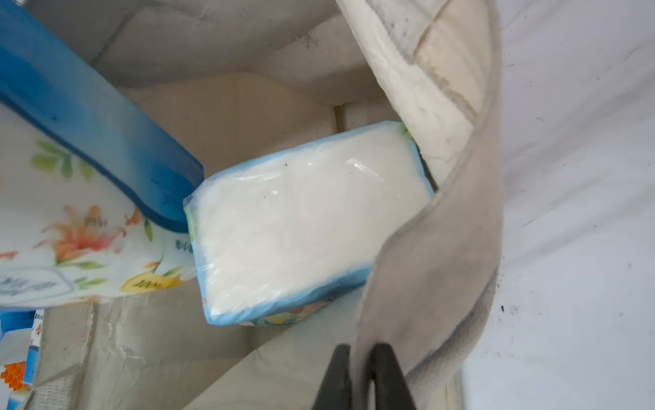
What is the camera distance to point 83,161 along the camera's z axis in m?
0.113

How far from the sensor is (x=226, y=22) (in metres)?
0.167

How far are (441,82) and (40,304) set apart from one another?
168 millimetres

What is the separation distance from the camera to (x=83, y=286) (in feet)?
0.440

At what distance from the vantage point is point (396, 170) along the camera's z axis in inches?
4.67

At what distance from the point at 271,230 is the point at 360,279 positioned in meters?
0.039

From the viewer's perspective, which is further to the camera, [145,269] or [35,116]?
[145,269]

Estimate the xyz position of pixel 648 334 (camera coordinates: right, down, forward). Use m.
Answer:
(0.235, 0.088, 0.209)

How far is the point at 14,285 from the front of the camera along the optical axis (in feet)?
0.389

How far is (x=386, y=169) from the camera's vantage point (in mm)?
120

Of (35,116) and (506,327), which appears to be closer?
(35,116)

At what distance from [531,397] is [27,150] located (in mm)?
326

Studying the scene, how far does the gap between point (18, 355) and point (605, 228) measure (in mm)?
684

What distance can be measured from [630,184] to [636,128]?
4.4 cm

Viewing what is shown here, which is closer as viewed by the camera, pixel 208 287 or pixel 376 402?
pixel 376 402

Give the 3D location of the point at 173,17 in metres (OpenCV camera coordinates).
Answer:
(-0.073, -0.085, 0.154)

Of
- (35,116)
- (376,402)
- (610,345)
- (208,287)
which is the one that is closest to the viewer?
(376,402)

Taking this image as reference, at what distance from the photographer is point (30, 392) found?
0.215m

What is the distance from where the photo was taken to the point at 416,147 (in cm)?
11.8

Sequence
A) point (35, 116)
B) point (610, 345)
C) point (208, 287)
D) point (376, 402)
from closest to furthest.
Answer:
point (376, 402) < point (35, 116) < point (208, 287) < point (610, 345)

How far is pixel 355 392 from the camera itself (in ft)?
0.274

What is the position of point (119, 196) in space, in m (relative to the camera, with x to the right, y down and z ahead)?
(-0.076, -0.003, 0.125)

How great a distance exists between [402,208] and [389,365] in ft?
0.169
